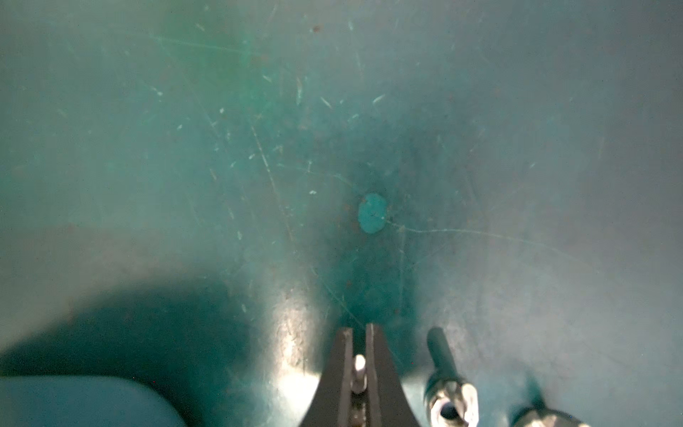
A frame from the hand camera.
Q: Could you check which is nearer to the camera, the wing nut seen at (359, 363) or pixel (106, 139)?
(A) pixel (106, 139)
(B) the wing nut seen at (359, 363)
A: B
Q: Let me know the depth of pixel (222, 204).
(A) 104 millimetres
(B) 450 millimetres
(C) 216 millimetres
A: A
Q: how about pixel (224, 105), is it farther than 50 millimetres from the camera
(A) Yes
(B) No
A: A
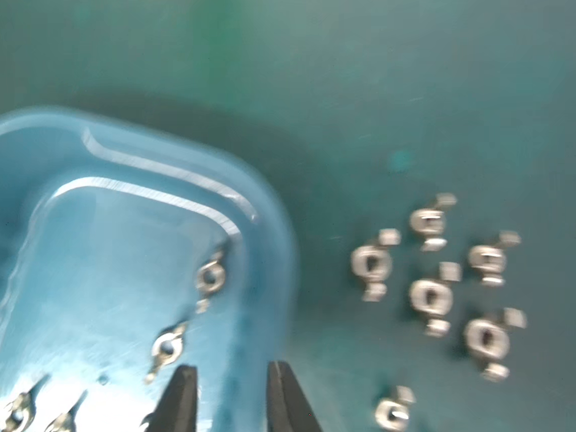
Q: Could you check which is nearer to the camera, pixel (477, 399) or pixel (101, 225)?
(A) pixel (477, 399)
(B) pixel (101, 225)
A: B
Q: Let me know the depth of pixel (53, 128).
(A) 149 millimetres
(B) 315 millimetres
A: A
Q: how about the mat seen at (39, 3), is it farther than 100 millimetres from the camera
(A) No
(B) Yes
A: B
